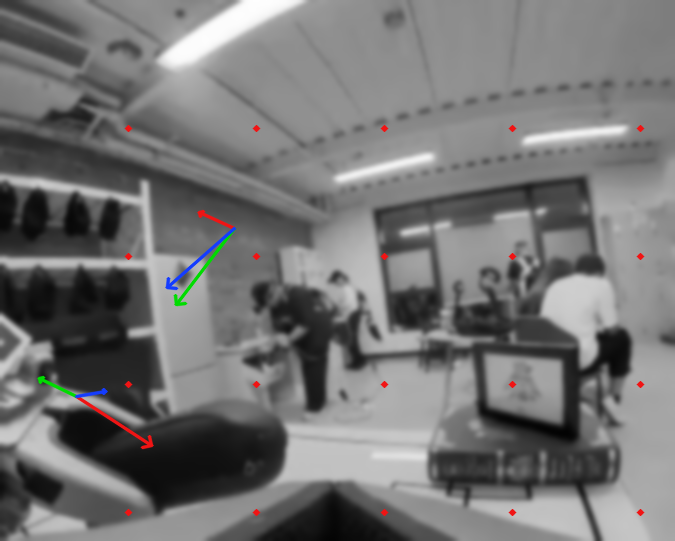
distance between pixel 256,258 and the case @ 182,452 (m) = 4.2
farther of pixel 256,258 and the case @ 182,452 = pixel 256,258
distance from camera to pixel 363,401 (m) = 3.0
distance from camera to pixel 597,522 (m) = 0.2
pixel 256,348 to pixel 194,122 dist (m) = 2.3
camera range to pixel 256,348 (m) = 3.0
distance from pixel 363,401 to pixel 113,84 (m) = 3.6
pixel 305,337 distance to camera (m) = 2.8
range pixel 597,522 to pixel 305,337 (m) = 2.7
